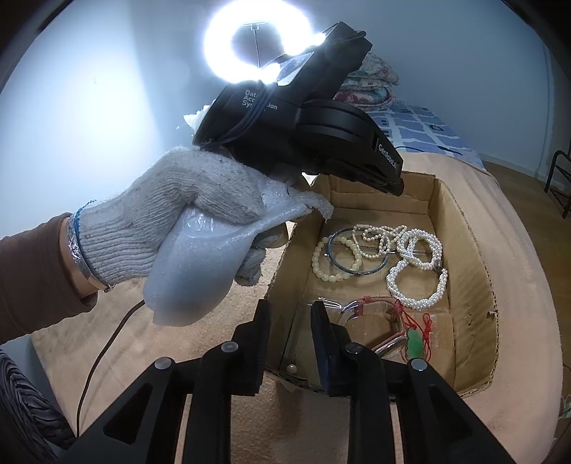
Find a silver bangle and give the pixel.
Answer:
[357, 271]

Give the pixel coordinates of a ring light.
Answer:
[259,38]

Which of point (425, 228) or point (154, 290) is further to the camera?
point (425, 228)

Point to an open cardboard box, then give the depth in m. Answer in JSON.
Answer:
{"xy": [468, 246], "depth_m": 0.158}

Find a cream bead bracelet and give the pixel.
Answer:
(334,262)

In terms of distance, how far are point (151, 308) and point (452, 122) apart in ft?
5.795

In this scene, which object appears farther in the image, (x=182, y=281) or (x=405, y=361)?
(x=405, y=361)

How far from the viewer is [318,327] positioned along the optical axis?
0.096 m

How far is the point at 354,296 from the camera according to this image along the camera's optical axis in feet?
0.680

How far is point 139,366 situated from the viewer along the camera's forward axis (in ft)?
0.621

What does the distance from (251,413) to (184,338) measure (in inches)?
4.45

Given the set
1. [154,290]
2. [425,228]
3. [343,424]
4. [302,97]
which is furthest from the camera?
[425,228]

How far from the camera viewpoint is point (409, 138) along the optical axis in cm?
54.8

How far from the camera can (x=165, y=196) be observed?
9.3 centimetres

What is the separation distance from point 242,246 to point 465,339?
191 mm

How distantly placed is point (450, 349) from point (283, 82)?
0.230m

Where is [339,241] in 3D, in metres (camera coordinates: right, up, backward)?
(0.063, 0.009, -0.257)

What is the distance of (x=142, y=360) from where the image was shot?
0.639 ft

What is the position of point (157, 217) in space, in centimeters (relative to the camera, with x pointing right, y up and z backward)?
(-6.6, 1.6, -9.8)

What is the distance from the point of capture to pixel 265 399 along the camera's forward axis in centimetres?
15.6

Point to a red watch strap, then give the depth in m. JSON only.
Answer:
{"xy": [385, 321], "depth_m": 0.175}

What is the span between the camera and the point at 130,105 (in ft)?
1.510
